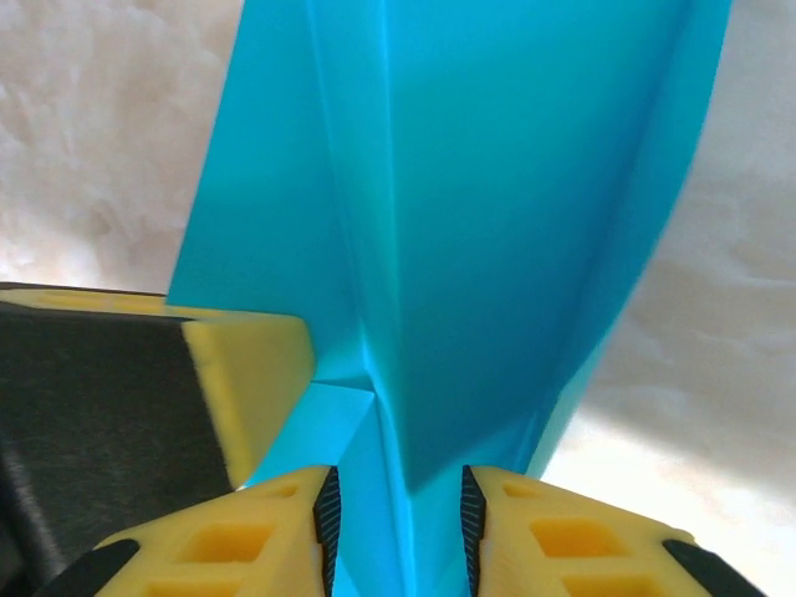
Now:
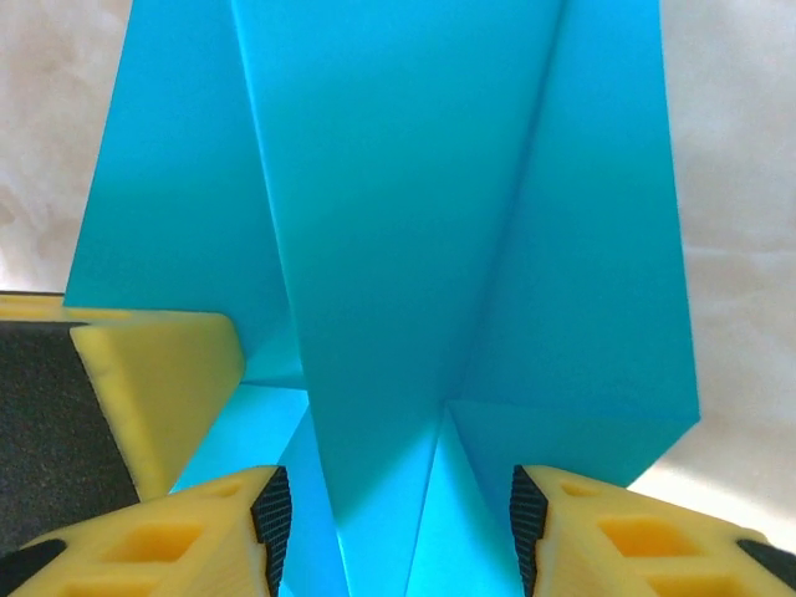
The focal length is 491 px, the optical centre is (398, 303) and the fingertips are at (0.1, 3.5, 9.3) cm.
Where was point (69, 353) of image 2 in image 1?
[179, 344]
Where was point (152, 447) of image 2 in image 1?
[242, 432]
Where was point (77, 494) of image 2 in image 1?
[182, 468]
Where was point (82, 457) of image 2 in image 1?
[186, 435]
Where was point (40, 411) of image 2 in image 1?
[153, 392]
